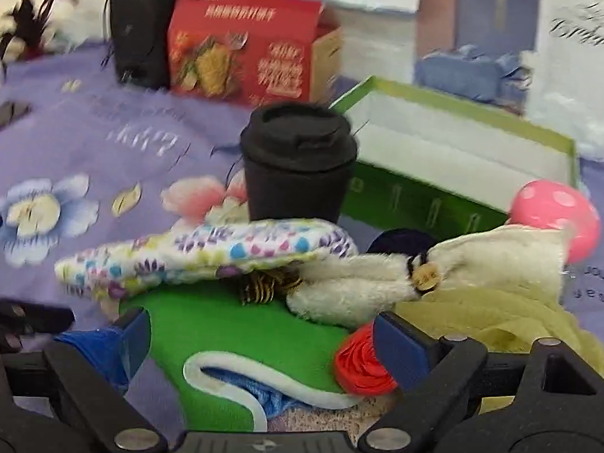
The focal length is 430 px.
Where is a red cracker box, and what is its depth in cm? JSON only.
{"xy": [248, 57], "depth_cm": 56.2}
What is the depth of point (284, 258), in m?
0.206
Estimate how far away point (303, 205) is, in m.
0.297
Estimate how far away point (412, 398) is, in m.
0.067
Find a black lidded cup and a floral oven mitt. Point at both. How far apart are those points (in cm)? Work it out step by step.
Black lidded cup: at (297, 169), depth ≈ 27.7 cm
Floral oven mitt: at (208, 255), depth ≈ 20.6 cm
Offset across the image ≈ 6.8 cm
Depth offset = 27.7 - 20.6 = 7.1 cm
Straight-line distance = √(offset across the image² + depth offset²) = √(6.8² + 7.1²) = 9.8 cm
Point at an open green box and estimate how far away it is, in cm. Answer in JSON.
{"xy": [455, 157], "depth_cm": 49.6}
